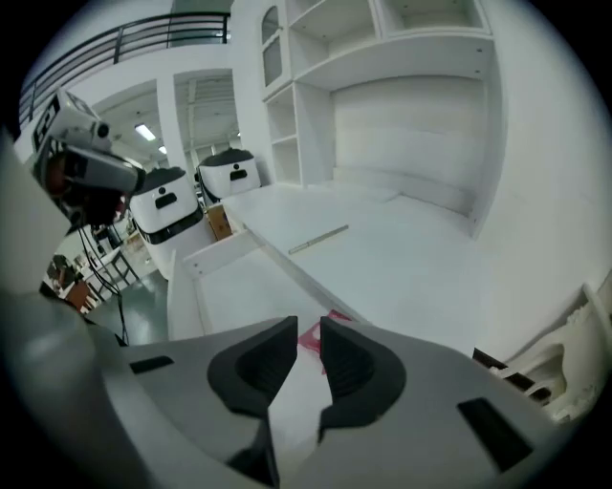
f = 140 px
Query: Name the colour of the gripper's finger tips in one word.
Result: Black
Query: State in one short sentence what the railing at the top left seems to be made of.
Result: The railing seems to be made of metal.
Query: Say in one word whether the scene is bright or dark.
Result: Bright
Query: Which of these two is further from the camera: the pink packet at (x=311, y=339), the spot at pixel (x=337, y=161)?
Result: The spot at pixel (x=337, y=161)
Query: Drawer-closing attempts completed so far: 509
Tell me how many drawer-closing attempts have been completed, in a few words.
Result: 509 attempts
